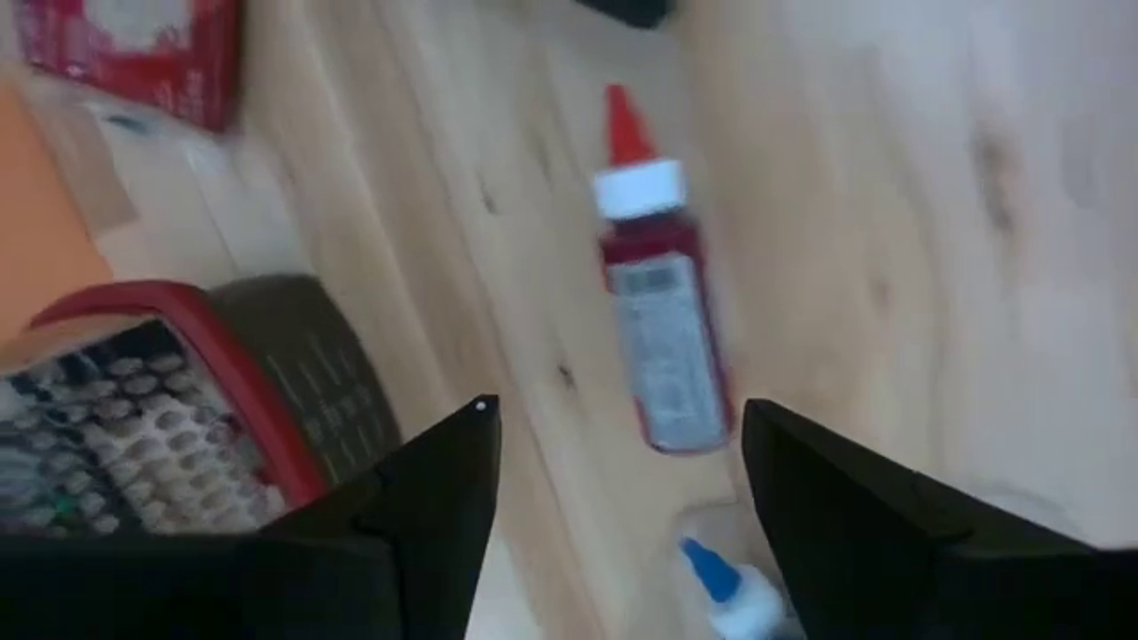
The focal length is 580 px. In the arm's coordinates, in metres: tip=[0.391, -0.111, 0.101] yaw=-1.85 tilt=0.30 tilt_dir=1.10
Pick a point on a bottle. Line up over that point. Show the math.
Bottle: pixel (658, 344)
Where the gripper would land: (674, 310)
Gap right in the picture ≈ -0.004 m
Gap up in the picture ≈ -0.012 m
Picture right, in the arm's axes = (cos(yaw), sin(yaw)) = (cos(-1.85), sin(-1.85)) = (-0.276, -0.961)
Picture up, in the arm's axes = (-sin(yaw), cos(yaw)) = (0.961, -0.276)
Move = gap right * picture right + gap up * picture up = -0.004 * (-0.276, -0.961) + (-0.012) * (0.961, -0.276) = (-0.010, 0.007) m
Target = tip + move = (0.391, -0.111) + (-0.010, 0.007) = (0.381, -0.104) m
Length of the move = sqrt((-0.010)^2 + 0.007^2) = 0.012 m
Lined up before moving (within 0.02 m)? 0.012 < 0.02, so yes
